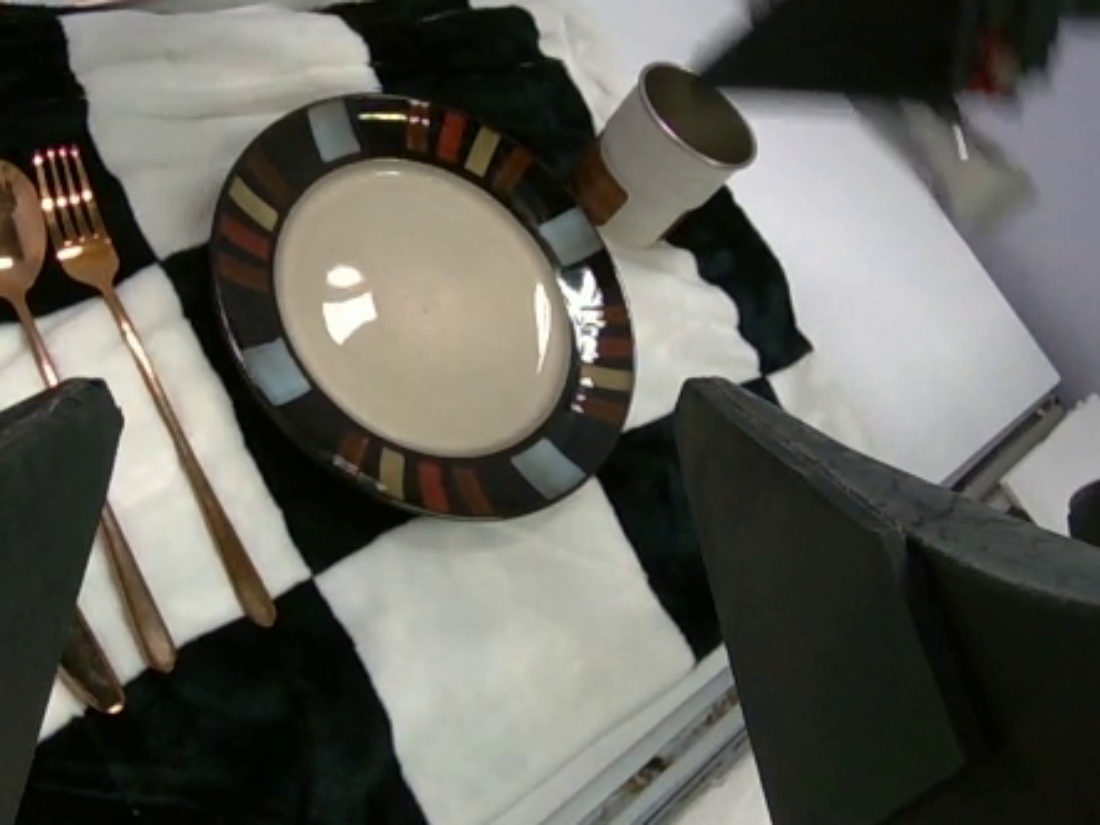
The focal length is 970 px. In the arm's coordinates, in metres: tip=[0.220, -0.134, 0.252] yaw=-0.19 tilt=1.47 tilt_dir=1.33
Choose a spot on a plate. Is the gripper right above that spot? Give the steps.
Plate: at (425, 304)
Where the gripper would land: (92, 678)
Offset right in the image ~ 0.124 m
Offset up in the image ~ 0.181 m
Image right, in the arm's axes = (cos(yaw), sin(yaw)) = (cos(-0.19), sin(-0.19)) = (0.982, -0.189)
Image up, in the arm's axes = (-sin(yaw), cos(yaw)) = (0.189, 0.982)
Move = offset right * image right + offset up * image up = 0.124 * (0.982, -0.189) + 0.181 * (0.189, 0.982) = (0.156, 0.154) m
Target = tip + move = (0.220, -0.134) + (0.156, 0.154) = (0.376, 0.020) m
Distance to move = sqrt(0.156**2 + 0.154**2) = 0.219 m
Lined up (within 0.02 m)? 0.219 >= 0.02, so no
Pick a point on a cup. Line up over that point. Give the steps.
Cup: at (679, 140)
Where the gripper would land: (92, 678)
Offset right in the image ~ 0.232 m
Offset up in the image ~ 0.268 m
Image right, in the arm's axes = (cos(yaw), sin(yaw)) = (cos(-0.19), sin(-0.19)) = (0.982, -0.189)
Image up, in the arm's axes = (-sin(yaw), cos(yaw)) = (0.189, 0.982)
Move = offset right * image right + offset up * image up = 0.232 * (0.982, -0.189) + 0.268 * (0.189, 0.982) = (0.278, 0.219) m
Target = tip + move = (0.220, -0.134) + (0.278, 0.219) = (0.498, 0.085) m
Distance to move = sqrt(0.278**2 + 0.219**2) = 0.354 m
Already lined up (within 0.02 m)? 0.354 >= 0.02, so no
